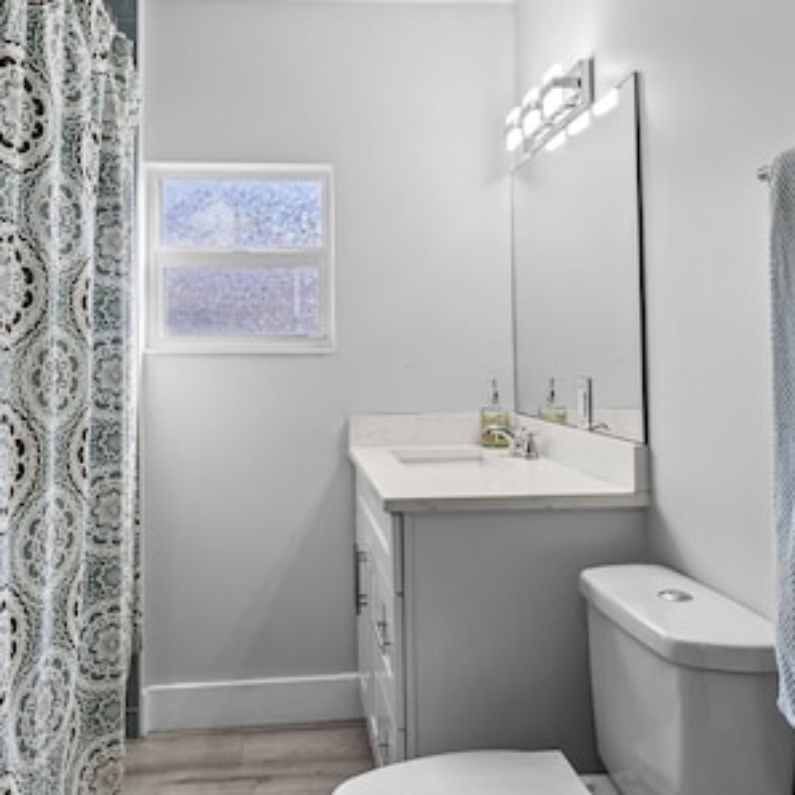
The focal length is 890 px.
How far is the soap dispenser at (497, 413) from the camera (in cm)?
303.5
